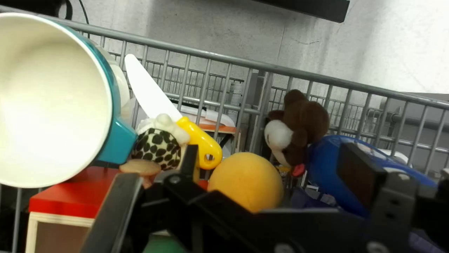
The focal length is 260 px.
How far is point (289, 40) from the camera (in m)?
0.957
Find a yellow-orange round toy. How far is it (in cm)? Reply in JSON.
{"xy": [247, 181], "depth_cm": 21.2}
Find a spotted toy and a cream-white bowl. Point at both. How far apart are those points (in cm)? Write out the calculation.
Spotted toy: at (156, 146), depth ≈ 22.4 cm
Cream-white bowl: at (48, 105), depth ≈ 22.3 cm
Offset across the image ≈ 9.9 cm
Depth offset = 22.4 − 22.3 = 0.1 cm
Total distance = √(offset across the image² + depth offset²) = √(9.9² + 0.1²) = 9.9 cm
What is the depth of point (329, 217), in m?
0.093
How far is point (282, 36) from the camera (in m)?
0.955
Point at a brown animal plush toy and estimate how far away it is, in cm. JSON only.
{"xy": [303, 121], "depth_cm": 21.5}
